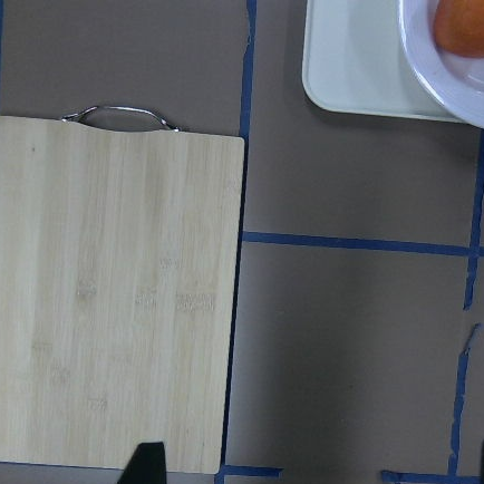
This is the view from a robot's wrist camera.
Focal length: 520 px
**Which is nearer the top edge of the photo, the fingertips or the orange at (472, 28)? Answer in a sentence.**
The orange at (472, 28) is closer to the top edge than the fingertips.

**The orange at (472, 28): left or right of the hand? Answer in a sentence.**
From the hand's current position, the orange at (472, 28) is to the right.

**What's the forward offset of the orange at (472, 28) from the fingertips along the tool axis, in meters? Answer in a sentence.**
Along where the gripper points, the separation between its tips and the orange at (472, 28) is 0.323 meters.

